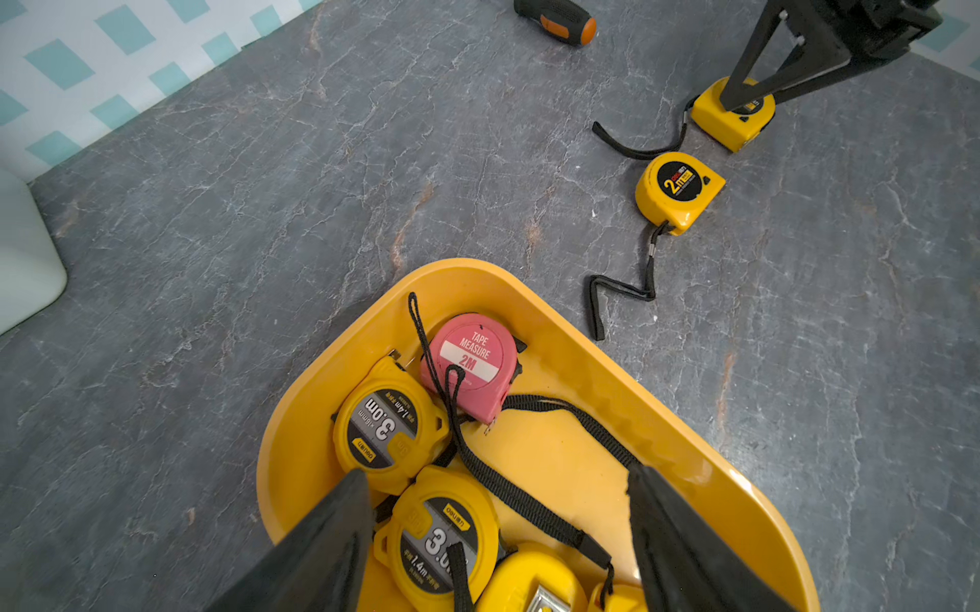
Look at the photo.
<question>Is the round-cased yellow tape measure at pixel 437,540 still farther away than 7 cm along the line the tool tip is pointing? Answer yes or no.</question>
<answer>no</answer>
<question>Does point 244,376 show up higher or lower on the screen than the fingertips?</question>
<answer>higher</answer>
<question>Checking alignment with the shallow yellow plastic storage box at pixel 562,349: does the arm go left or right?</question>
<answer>right</answer>
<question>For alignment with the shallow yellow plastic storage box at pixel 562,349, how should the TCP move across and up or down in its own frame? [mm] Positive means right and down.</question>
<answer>[39, 27]</answer>
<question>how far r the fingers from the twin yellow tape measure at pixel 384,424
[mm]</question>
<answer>120</answer>
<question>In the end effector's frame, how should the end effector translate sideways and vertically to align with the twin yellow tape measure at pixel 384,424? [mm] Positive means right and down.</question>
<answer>[-63, 61]</answer>
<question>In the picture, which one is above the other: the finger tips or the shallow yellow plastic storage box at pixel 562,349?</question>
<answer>the shallow yellow plastic storage box at pixel 562,349</answer>
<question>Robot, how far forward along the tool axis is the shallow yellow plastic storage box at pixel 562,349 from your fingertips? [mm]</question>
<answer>101</answer>
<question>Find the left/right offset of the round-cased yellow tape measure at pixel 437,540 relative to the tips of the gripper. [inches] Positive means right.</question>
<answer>-1.2</answer>
